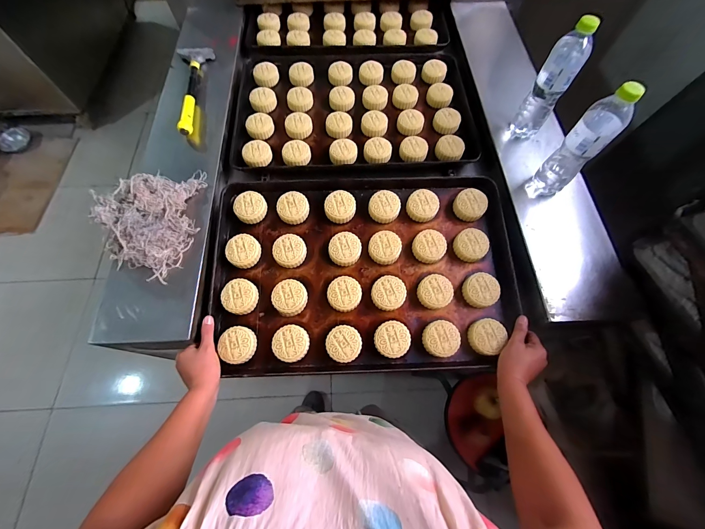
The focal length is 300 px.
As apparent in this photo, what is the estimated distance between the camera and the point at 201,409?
0.458 metres

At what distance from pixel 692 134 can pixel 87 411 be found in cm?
249.2

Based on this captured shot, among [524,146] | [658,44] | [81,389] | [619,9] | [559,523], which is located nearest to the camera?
[559,523]

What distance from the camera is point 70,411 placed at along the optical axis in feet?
4.322

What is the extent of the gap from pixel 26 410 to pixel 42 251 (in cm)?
86.7

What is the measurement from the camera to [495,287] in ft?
1.901

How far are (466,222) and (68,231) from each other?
2193 mm

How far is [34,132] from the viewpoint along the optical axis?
191.2 centimetres

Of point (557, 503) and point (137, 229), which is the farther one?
point (137, 229)

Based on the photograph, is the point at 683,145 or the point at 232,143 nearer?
the point at 232,143

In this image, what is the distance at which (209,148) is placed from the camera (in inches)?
27.81

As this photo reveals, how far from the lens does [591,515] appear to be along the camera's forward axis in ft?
1.057

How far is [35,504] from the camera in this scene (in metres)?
1.177

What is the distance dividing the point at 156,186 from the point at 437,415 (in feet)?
4.189

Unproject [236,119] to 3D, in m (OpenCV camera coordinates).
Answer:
(-0.293, -0.368, 0.752)

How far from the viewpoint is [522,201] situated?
0.672 meters

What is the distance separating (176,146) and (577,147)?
909 millimetres

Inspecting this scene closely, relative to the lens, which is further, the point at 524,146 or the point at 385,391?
the point at 385,391

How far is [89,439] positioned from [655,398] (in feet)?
6.576

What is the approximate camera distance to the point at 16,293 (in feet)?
5.233

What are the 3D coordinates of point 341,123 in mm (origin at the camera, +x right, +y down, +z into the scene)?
(-28, -351, 740)

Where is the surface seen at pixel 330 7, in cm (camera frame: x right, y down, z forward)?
(-7.0, -81.4, 94.2)

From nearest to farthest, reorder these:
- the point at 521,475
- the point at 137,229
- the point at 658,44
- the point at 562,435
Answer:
1. the point at 521,475
2. the point at 137,229
3. the point at 562,435
4. the point at 658,44
